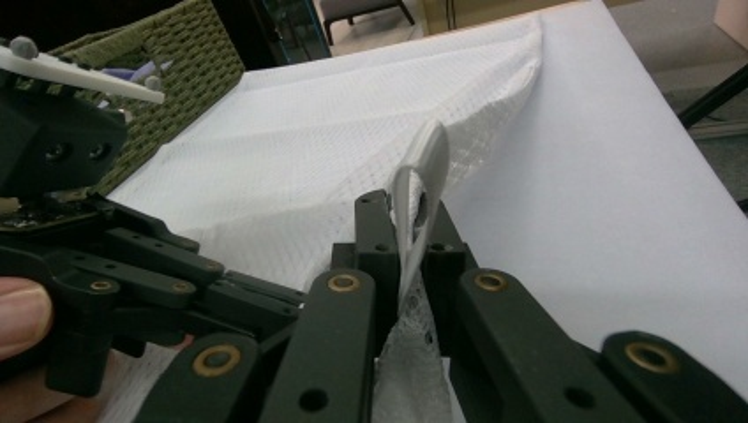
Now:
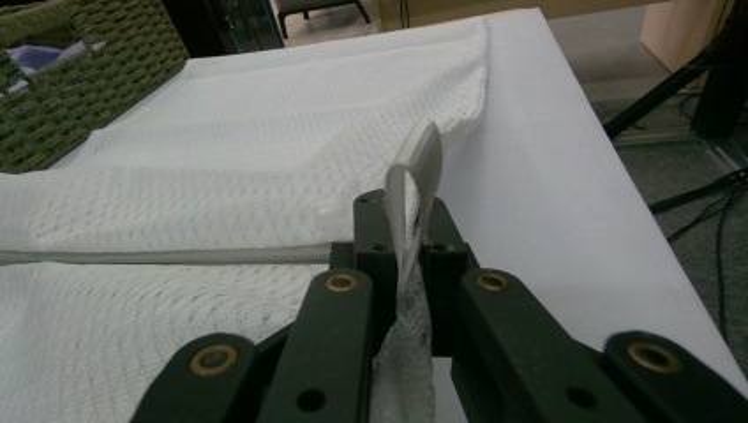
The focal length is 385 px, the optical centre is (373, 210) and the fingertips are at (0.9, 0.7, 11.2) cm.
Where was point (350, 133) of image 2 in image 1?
[399, 138]
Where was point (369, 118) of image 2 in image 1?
[418, 123]
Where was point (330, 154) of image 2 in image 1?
[379, 160]
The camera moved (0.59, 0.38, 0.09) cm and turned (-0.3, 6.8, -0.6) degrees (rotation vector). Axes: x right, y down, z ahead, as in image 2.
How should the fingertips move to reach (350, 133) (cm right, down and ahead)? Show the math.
Same point in image 1: (399, 138)
Lens distortion: small
Corrected for the turn = (399, 138) rotated by (0.3, -6.8, 0.6) degrees = (354, 136)
Shift in x = 354 - 350 = 4 px, too small to triangulate
Depth by eye: about 26.1 cm
Right of the camera = (x - centre x) * depth / focal length = (350 - 373) * 26.1 / 385 = -1.6 cm
Down from the camera = (y - centre y) * depth / focal length = (133 - 210) * 26.1 / 385 = -5.2 cm
From the fingertips = (right, down, depth) - fingertips = (-1.6, -5.2, 26.1) - (0.9, 0.7, 11.2) = (-2.5, -5.9, 14.9) cm
Would closing now pinch that exact spot? no
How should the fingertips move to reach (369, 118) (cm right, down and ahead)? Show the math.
Same point in image 1: (418, 123)
Lens distortion: small
Corrected for the turn = (418, 123) rotated by (0.3, -6.8, 0.6) degrees = (373, 122)
Shift in x = 373 - 369 = 4 px, too small to triangulate
Depth by eye: about 27.2 cm
Right of the camera = (x - centre x) * depth / focal length = (369 - 373) * 27.2 / 385 = -0.3 cm
Down from the camera = (y - centre y) * depth / focal length = (118 - 210) * 27.2 / 385 = -6.5 cm
From the fingertips = (right, down, depth) - fingertips = (-0.3, -6.5, 27.2) - (0.9, 0.7, 11.2) = (-1.2, -7.2, 16.0) cm
Would closing now pinch that exact spot? no
